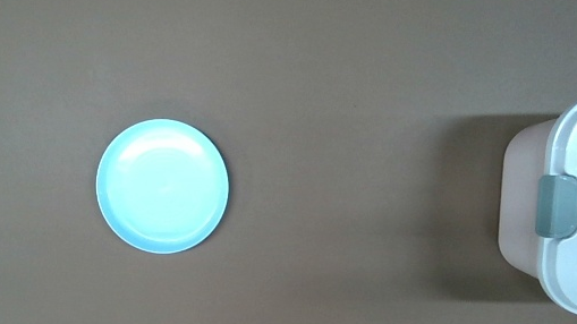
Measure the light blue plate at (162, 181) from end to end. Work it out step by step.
Real span ~ 18.6 cm
Endpoints: (162, 119), (162, 253)
Apparent span = 253 - 119 = 134 px
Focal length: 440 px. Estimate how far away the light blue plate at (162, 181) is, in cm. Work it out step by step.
Distance from the camera = focal length * real span / apparent span = 440 * 18.6 / 134 = 61.1 cm
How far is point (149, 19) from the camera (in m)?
0.598
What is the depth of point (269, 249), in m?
0.627
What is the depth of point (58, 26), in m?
0.606
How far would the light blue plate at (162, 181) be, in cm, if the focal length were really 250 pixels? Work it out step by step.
Distance from the camera = focal length * real span / apparent span = 250 * 18.6 / 134 = 34.7 cm
